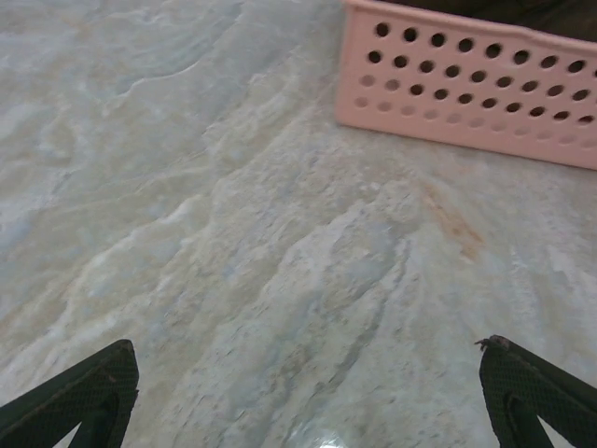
Q1. What's the distance from my viewpoint to the spot at (474, 251)?
A1. 20 cm

Q2. the pink perforated plastic basket at (466, 92) vs the spot at (270, 390), which is further away
A2. The pink perforated plastic basket at (466, 92)

Q3. Tell me the distance from the viewpoint to the spot at (104, 64).
A3. 26 cm

Q4. Estimate how far from the lens the spot at (256, 344) is.
A4. 16 cm

